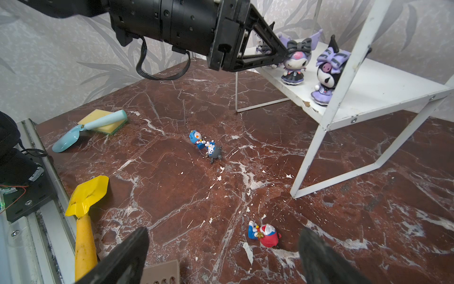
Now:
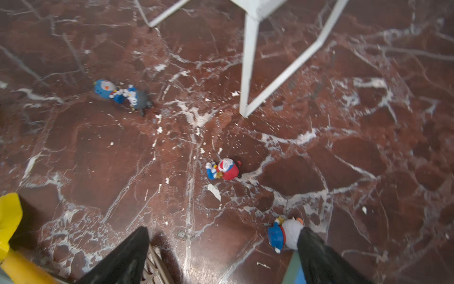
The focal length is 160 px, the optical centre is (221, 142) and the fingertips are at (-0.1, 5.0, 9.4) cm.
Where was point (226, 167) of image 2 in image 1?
[268, 232]
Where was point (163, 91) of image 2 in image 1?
[231, 153]
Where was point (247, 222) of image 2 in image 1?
out of view
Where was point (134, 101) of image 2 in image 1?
[211, 151]
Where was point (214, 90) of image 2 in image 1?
[271, 166]
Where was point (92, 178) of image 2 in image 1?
[158, 191]
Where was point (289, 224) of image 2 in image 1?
out of view
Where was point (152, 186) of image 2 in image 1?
[197, 219]
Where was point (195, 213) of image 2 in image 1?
[224, 264]
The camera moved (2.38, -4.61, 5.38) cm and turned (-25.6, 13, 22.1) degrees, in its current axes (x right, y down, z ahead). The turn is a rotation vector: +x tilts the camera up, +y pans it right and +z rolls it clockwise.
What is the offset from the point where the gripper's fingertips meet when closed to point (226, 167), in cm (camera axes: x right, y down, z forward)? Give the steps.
Same point in image 1: (268, 232)
Lens distortion: small, but non-square pixels can throw off triangulation
Depth by eye: about 21.5 cm
Right of the camera: about 0.7 cm
Down from the camera: about 3.1 cm
Offset = (right, down, depth) - fingertips = (0.7, 3.1, 21.5) - (-0.1, 5.0, 9.4) = (0.8, -1.9, 12.1) cm
Is that point where the fingertips would close? no
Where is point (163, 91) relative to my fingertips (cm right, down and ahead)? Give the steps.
Same point in image 1: (231, 153)
Lens distortion: small
With the camera's turn undone = (231, 153) rotated by (25.6, -13, -22.1) degrees = (183, 82)
Disparity in x = 183 - 163 = 20 px
Pixels from centre = 183 - 221 = -38 px
Depth = (focal length * move right - pixels from centre * move ahead) / disparity = (160 * 2.38 - (-38) * 5.38) / 20 = (380.8 - (-204.44)) / 20 = 585.24 / 20 = 29.3 cm
Right of the camera: about -10.6 cm
Down from the camera: about -8.7 cm
Offset = (right, down, depth) - fingertips = (-10.6, -8.7, 29.3) - (-0.1, 5.0, 9.4) = (-10.5, -13.7, 19.9) cm
Is that point where the fingertips would close? no
